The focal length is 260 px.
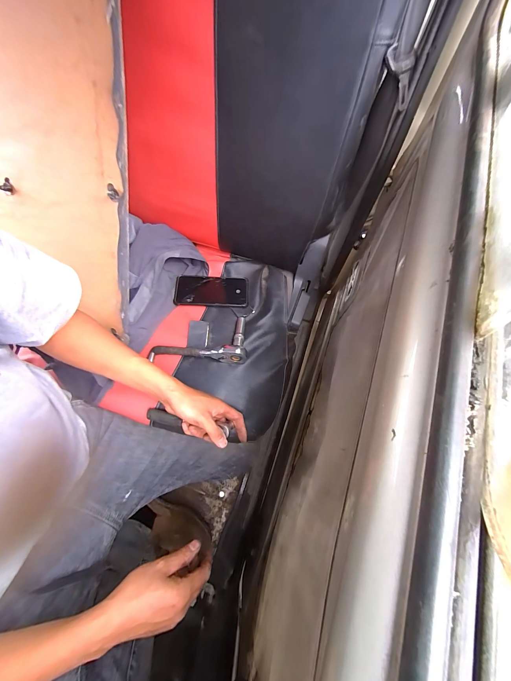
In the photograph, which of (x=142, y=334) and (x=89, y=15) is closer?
(x=89, y=15)

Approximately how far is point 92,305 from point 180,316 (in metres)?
0.168

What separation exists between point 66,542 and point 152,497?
0.439ft

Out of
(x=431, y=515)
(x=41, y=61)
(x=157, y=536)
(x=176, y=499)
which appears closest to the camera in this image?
(x=431, y=515)

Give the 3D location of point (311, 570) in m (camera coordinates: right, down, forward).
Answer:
(0.055, 0.225, 0.256)

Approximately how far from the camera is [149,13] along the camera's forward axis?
354 millimetres

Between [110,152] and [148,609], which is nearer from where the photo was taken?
[148,609]

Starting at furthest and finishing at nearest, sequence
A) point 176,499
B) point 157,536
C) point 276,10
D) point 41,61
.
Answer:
point 176,499 > point 157,536 > point 41,61 > point 276,10

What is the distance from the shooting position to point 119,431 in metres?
0.492

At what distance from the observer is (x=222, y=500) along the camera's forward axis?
0.688m

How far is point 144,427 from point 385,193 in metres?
0.656

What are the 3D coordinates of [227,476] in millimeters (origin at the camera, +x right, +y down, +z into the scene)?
(-66, 319, 609)

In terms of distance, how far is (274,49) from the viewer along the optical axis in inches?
13.65

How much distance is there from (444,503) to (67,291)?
1.356ft

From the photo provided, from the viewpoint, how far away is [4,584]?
1.074 ft

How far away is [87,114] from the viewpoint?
36.5cm

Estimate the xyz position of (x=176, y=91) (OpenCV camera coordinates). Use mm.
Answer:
(-122, -384, 402)

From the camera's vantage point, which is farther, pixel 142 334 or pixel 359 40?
pixel 142 334

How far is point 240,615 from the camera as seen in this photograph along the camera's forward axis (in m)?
0.515

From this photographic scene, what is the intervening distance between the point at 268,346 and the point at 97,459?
37.6 centimetres

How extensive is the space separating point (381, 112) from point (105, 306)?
1.790 ft

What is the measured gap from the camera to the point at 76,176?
405mm

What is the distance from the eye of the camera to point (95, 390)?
475 mm
